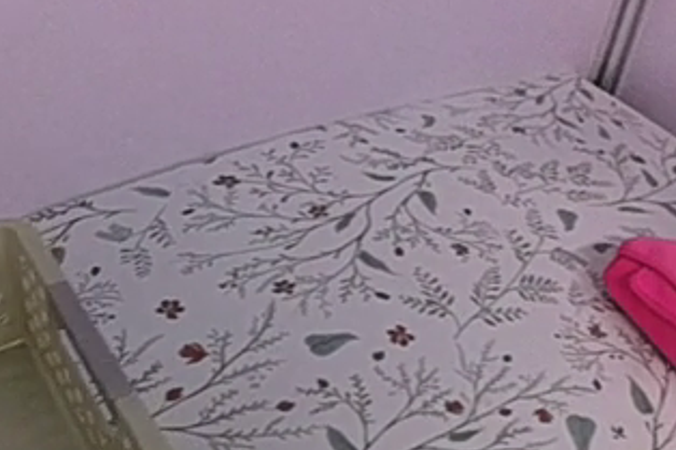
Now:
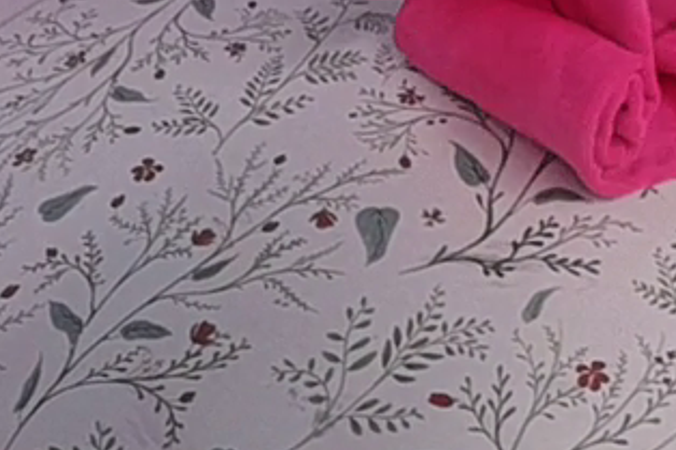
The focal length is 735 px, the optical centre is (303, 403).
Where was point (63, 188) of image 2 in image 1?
[326, 328]
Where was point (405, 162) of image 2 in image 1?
[597, 385]
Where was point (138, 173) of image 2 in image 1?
[393, 336]
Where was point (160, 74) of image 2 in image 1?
[399, 251]
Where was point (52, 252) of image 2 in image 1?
[323, 383]
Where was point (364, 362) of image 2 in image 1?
out of view
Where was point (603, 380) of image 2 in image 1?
out of view
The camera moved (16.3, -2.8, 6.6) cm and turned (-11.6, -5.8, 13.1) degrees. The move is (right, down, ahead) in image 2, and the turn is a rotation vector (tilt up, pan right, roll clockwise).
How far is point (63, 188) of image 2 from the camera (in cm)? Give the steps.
In image 1: (326, 328)
Lens distortion: too large to triangulate
Depth by eye ≈ 35.9 cm
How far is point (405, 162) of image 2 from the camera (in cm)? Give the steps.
In image 1: (597, 385)
Lens distortion: too large to triangulate
Depth by eye ≈ 33.9 cm
